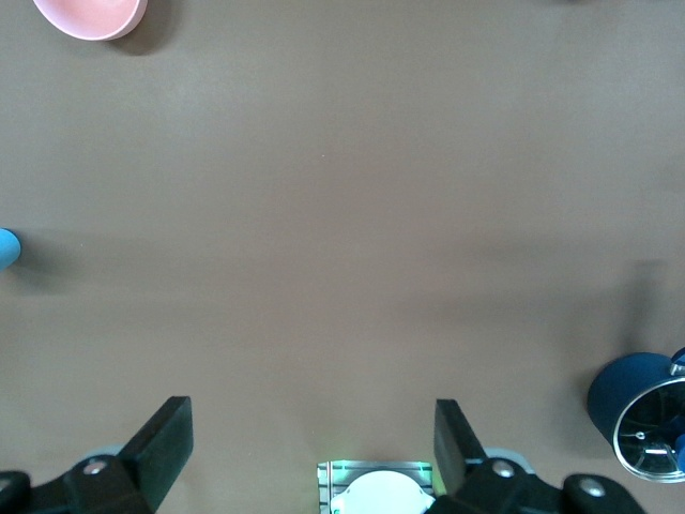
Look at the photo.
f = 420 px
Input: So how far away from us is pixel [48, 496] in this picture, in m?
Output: Depth: 0.102 m.
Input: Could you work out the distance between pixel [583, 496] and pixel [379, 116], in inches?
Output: Around 20.3 in.
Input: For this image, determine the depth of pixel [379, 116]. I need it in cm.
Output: Close to 54.7 cm.
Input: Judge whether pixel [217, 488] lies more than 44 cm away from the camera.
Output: Yes.
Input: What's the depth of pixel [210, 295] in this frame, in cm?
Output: Somewhere near 62.9 cm.
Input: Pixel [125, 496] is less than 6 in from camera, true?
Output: Yes.
